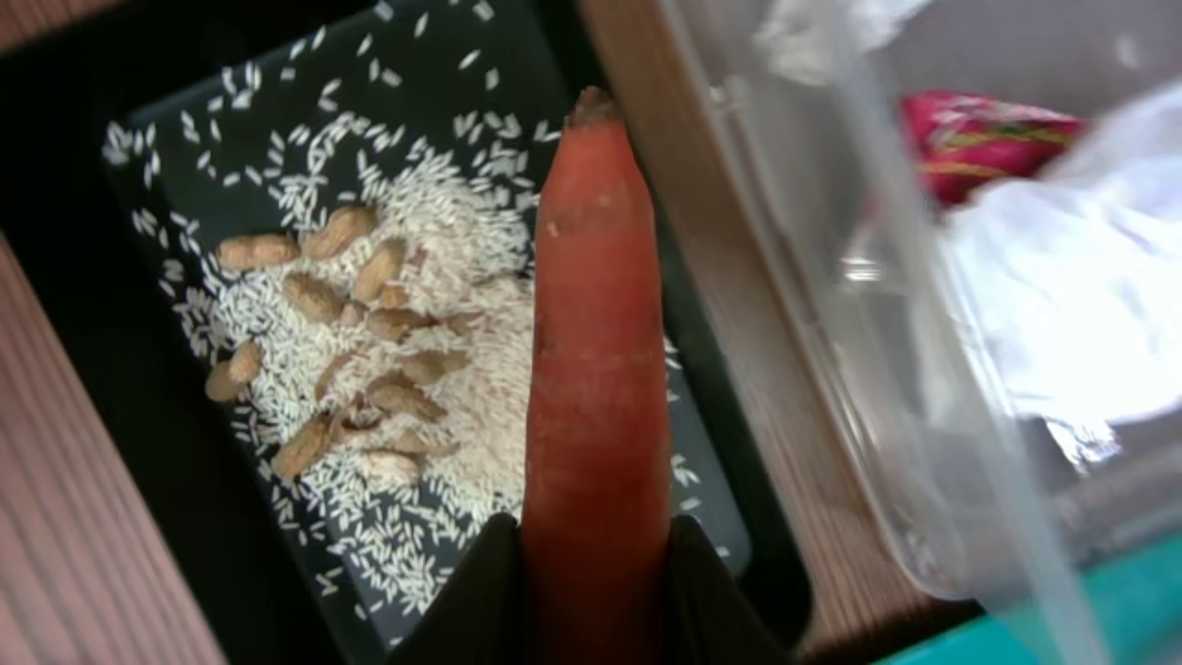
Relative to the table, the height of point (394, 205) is 0.0 cm.
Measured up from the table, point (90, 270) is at 1.5 cm.
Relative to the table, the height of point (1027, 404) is 3.3 cm.
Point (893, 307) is 1.8 cm above the table.
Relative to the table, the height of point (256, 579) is 1.6 cm.
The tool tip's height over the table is 12.9 cm.
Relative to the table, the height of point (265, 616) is 1.9 cm.
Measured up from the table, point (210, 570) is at 2.8 cm.
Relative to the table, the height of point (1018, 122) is 3.8 cm.
